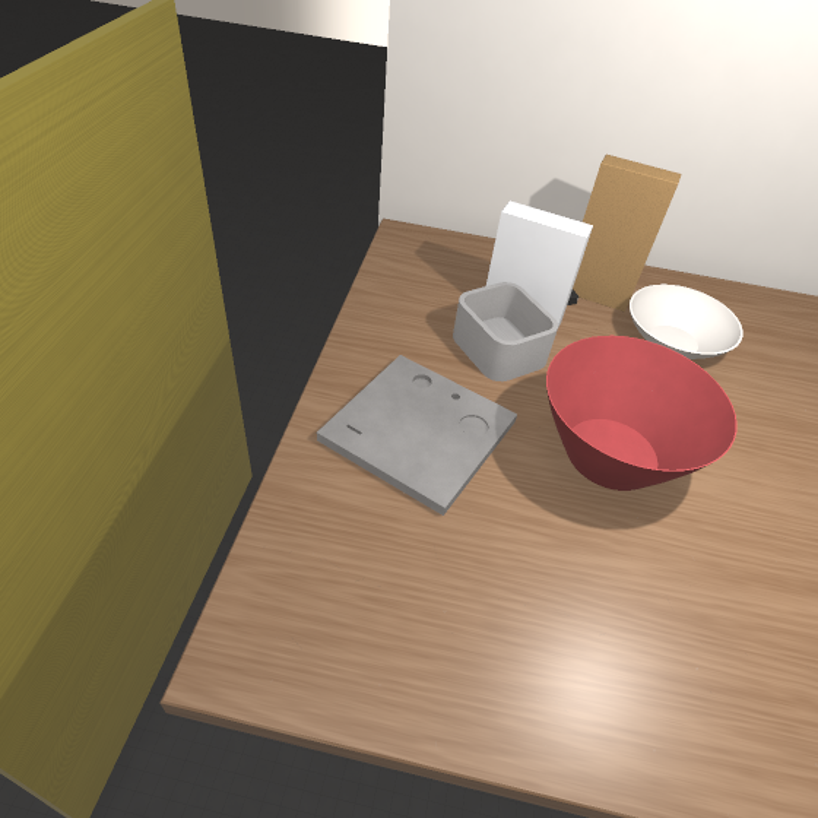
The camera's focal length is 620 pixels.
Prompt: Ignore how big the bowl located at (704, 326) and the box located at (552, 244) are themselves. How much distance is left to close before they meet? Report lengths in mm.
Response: 90 mm

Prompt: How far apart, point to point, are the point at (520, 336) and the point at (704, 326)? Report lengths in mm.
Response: 295 mm

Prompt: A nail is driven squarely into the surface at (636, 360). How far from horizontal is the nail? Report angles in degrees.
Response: 24°

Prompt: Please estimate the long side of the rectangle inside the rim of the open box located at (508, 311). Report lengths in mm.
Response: 111 mm

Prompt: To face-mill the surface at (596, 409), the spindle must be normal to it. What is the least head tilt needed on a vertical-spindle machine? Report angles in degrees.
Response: 61°

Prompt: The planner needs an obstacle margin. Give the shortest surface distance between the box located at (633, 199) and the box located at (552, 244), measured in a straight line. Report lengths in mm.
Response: 80 mm

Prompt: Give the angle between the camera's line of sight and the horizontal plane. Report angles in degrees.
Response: 46°

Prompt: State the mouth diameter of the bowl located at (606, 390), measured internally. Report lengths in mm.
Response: 213 mm

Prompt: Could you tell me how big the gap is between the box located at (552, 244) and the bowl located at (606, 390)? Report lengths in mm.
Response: 126 mm

